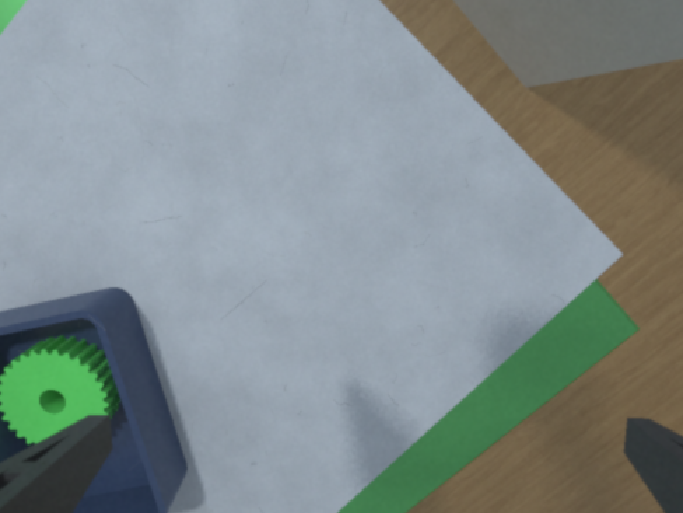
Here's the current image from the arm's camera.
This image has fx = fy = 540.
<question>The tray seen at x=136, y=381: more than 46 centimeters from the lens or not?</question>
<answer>no</answer>
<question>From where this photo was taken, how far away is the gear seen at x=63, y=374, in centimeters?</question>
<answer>27.6</answer>
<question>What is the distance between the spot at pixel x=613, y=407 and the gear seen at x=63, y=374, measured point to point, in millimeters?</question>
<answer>1285</answer>
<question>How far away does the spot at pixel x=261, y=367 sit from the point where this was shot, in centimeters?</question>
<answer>29.6</answer>
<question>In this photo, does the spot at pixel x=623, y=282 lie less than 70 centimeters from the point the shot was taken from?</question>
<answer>no</answer>
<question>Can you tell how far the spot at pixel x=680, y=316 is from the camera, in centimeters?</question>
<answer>120.5</answer>
